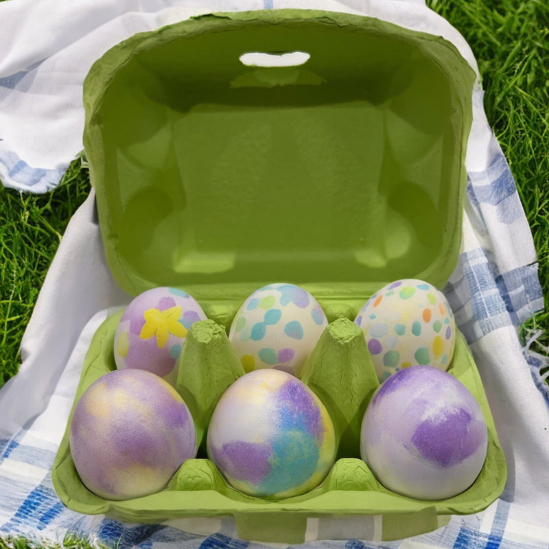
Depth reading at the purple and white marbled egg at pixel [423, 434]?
32.8 centimetres
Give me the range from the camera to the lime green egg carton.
41.8 centimetres
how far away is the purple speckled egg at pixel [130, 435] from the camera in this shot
32.7 centimetres
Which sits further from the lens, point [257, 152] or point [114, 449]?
point [257, 152]
